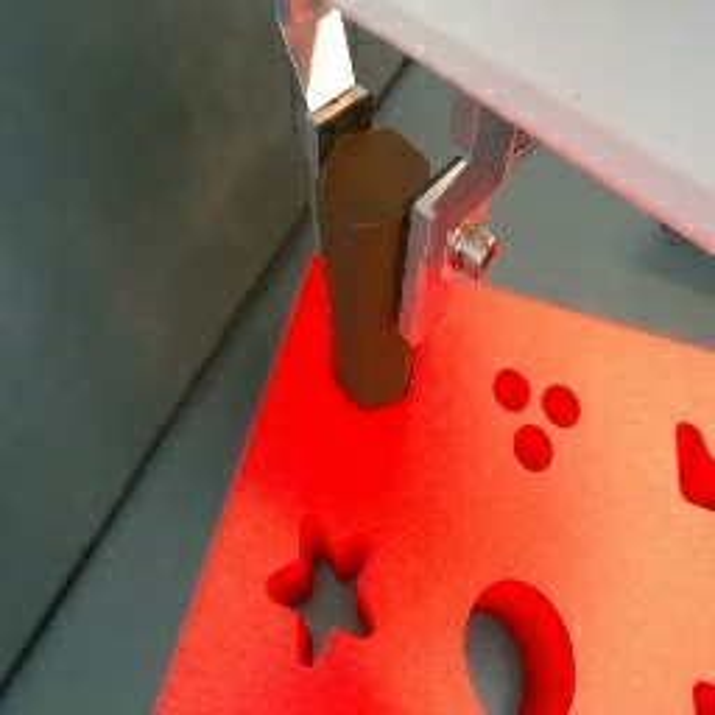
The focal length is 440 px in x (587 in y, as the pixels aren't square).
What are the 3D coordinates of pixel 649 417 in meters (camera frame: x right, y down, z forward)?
(0.120, 0.017, 0.173)

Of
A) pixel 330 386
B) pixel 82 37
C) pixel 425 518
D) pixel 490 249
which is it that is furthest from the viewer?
pixel 82 37

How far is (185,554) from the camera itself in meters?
0.204

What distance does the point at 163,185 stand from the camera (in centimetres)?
22.4

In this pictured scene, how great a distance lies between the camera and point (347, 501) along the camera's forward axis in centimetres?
16.2

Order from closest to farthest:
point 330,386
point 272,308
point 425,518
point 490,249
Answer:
point 490,249, point 425,518, point 330,386, point 272,308

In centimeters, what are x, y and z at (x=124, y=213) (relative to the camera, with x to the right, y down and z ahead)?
(-11.0, -5.4, 21.2)

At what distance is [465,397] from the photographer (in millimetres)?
178

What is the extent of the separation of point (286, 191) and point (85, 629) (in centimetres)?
20.2

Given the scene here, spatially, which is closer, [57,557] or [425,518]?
[425,518]

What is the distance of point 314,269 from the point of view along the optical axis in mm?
206

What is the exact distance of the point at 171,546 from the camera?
0.205 metres

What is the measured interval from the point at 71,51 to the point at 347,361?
170 mm

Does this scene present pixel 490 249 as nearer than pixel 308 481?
Yes

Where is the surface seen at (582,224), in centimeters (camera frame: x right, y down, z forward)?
(15.2, -6.6, 28.3)

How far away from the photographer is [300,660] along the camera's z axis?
143 millimetres

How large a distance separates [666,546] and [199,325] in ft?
0.720

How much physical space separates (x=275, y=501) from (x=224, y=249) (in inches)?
5.01

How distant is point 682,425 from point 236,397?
20.5 centimetres

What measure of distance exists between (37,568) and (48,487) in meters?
0.026

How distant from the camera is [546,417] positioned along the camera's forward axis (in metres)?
0.174

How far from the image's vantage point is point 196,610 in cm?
14.7

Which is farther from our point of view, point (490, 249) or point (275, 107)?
point (275, 107)
